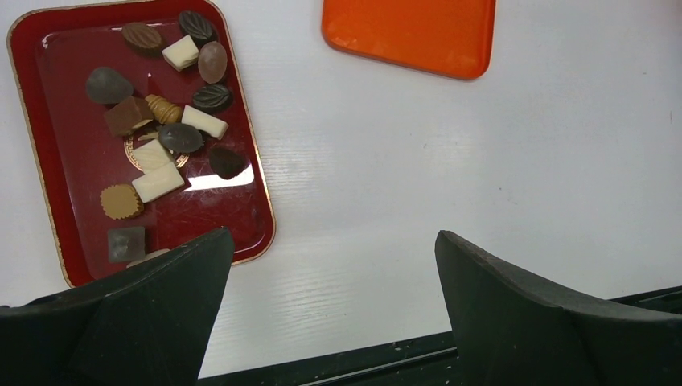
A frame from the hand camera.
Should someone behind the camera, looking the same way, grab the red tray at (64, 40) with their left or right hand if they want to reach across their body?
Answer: Right
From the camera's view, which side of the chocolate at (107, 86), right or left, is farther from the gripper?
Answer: Left
